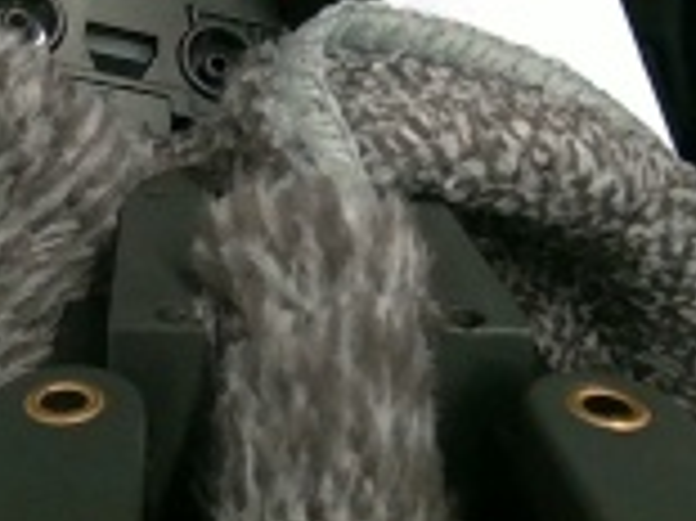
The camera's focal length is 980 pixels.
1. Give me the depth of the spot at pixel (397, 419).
approximately 6.9 centimeters
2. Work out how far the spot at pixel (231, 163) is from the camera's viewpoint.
approximately 8.5 centimeters
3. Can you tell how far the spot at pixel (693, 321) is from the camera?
approximately 9.4 centimeters
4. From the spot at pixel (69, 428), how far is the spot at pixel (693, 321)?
approximately 5.8 centimeters
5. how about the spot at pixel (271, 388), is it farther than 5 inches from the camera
no
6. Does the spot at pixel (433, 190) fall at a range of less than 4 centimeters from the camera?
no
